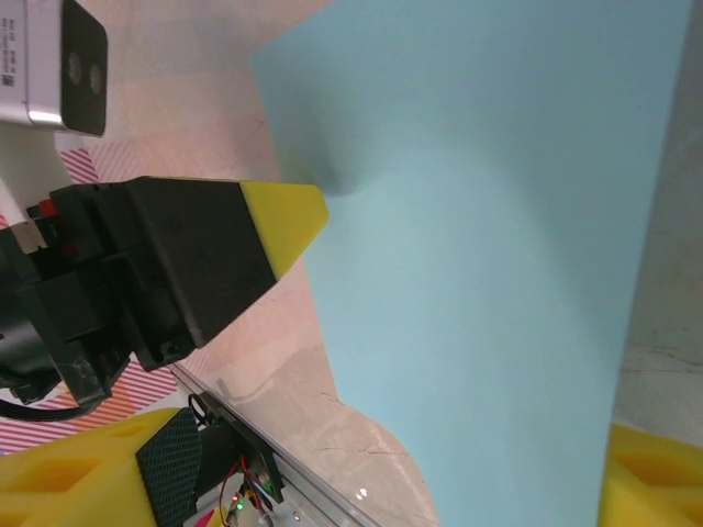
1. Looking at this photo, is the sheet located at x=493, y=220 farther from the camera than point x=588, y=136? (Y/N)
Y
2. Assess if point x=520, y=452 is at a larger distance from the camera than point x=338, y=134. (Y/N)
N
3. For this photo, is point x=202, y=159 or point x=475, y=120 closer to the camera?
Point x=475, y=120
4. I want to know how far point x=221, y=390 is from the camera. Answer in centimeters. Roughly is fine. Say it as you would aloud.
Fifty centimetres
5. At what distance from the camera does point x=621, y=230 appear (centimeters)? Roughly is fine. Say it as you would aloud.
Ten centimetres
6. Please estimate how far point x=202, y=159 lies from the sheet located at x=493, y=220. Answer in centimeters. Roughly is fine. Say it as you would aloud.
Twenty-two centimetres
